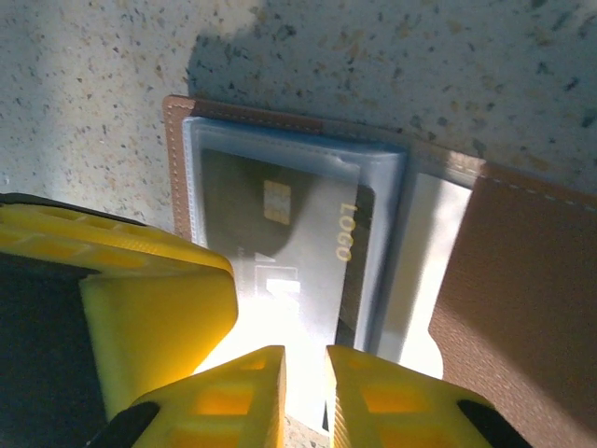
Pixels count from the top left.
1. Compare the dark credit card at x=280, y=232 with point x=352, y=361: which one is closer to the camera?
point x=352, y=361
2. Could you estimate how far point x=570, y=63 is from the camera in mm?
67 millimeters
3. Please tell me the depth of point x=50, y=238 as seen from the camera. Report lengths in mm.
79 millimeters
